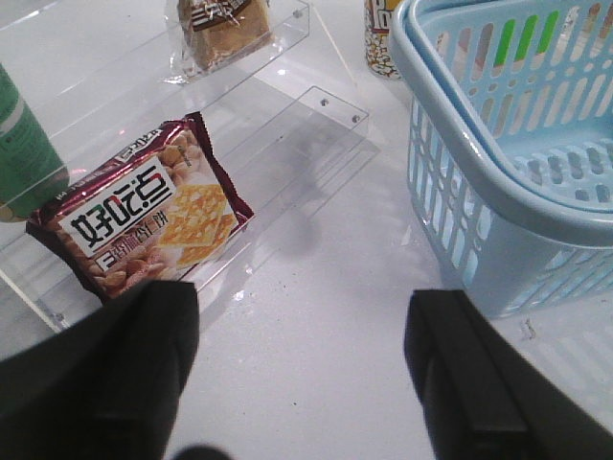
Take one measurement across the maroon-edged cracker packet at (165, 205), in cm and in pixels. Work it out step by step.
Actual size ≈ 13.5 cm
Edge pixels: (71, 266), (222, 169)
Size in pixels = √((222 − 71)² + (266 − 169)²) = 179 px
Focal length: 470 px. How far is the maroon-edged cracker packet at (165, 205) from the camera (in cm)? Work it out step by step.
Depth = focal length × actual size / size in pixels = 470 × 13.5 / 179 = 35.4 cm
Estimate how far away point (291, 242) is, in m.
0.440
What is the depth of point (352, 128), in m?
0.527
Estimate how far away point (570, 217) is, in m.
0.223
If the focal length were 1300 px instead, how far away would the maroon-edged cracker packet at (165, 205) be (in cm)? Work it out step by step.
Depth = focal length × actual size / size in pixels = 1300 × 13.5 / 179 = 98.0 cm
